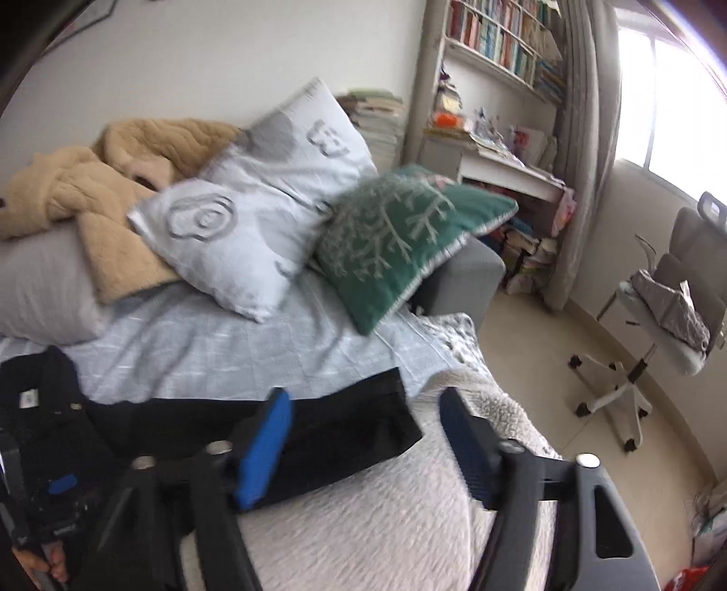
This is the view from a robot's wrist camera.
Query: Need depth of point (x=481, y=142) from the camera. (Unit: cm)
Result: 77.3 cm.
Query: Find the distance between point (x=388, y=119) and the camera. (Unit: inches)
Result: 30.2 in.
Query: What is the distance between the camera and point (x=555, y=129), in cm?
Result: 120.9 cm.
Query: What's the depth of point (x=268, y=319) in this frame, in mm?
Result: 481 mm.
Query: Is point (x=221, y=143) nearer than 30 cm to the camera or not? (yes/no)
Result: No.
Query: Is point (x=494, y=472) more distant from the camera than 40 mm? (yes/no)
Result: Yes.
